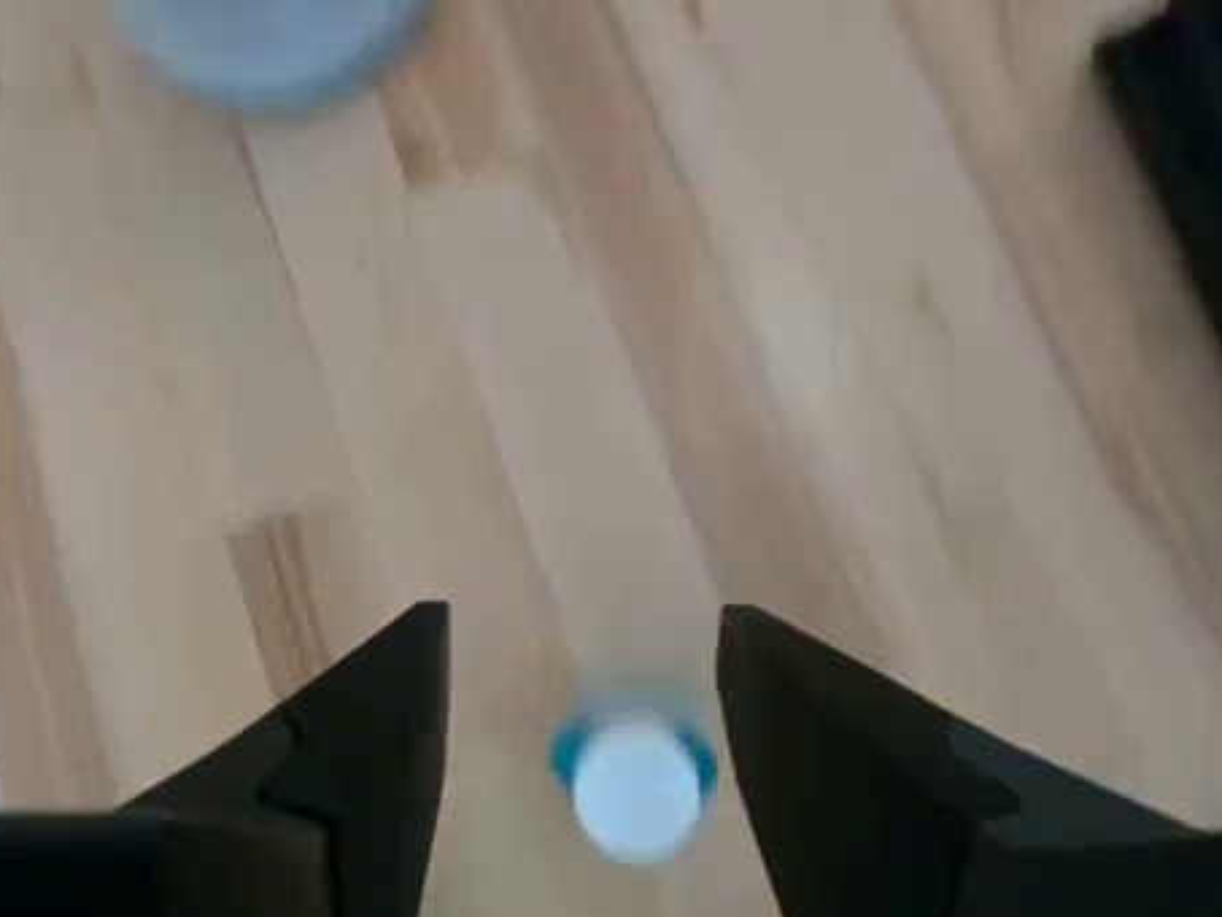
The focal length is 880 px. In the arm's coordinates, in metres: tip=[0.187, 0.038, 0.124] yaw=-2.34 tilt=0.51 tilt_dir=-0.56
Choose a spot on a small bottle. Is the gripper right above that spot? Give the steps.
Small bottle: at (629, 751)
Where the gripper would land: (597, 623)
Error right in the picture ~ 0.007 m
Error up in the picture ~ -0.022 m
Picture right, in the arm's axes = (cos(yaw), sin(yaw)) = (cos(-2.34), sin(-2.34)) = (-0.696, -0.718)
Picture up, in the arm's axes = (-sin(yaw), cos(yaw)) = (0.718, -0.696)
Move = error right * picture right + error up * picture up = 0.007 * (-0.696, -0.718) + (-0.022) * (0.718, -0.696) = (-0.021, 0.010) m
New position = tip + move = (0.187, 0.038) + (-0.021, 0.010) = (0.166, 0.048) m
Length of the move = sqrt((-0.021)**2 + 0.010**2) = 0.023 m
Lined up (within 0.02 m)? 0.023 >= 0.02, so no
